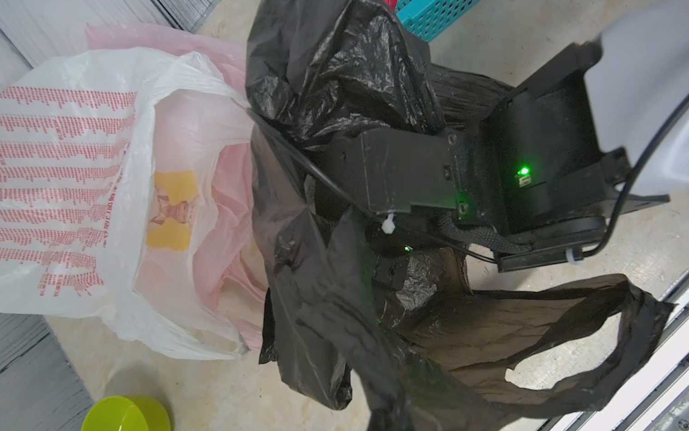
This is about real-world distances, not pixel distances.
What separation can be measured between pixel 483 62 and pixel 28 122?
18.82 inches

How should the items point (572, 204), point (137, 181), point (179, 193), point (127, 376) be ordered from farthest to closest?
point (127, 376), point (179, 193), point (137, 181), point (572, 204)

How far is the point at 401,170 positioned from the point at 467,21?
0.345m

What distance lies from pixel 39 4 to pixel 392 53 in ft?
1.599

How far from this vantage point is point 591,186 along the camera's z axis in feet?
0.376

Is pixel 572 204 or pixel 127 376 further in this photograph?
pixel 127 376

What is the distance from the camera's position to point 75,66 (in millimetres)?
341

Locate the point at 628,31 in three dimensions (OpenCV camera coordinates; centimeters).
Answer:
(10.2, -6.2, 10.3)

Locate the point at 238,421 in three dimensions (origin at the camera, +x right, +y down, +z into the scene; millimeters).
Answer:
(-134, 250, 395)

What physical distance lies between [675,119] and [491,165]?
0.077m

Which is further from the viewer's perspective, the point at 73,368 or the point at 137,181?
the point at 73,368

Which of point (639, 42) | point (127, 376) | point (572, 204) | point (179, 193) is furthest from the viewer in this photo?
point (127, 376)

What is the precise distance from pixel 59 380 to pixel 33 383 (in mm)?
27

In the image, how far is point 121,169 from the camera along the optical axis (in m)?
0.331

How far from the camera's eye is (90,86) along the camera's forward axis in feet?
1.109

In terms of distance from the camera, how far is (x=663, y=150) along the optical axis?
0.311 ft

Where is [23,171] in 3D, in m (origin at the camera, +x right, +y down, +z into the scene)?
(-0.304, -0.038, 0.336)

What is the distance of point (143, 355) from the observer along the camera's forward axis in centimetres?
46.0

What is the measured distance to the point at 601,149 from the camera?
111 millimetres

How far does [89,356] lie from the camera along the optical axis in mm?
495

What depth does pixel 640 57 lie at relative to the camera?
0.100 metres

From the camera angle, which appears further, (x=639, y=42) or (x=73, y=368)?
(x=73, y=368)

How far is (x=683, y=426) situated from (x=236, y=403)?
494 millimetres
